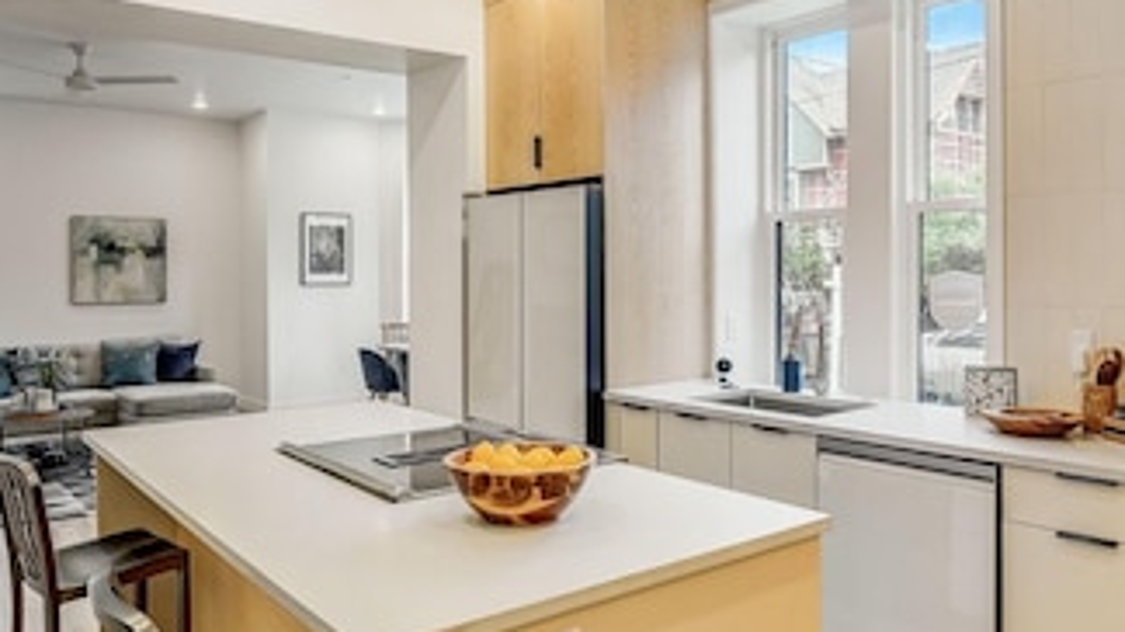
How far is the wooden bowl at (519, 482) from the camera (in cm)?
189.4
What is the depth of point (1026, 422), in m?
2.895
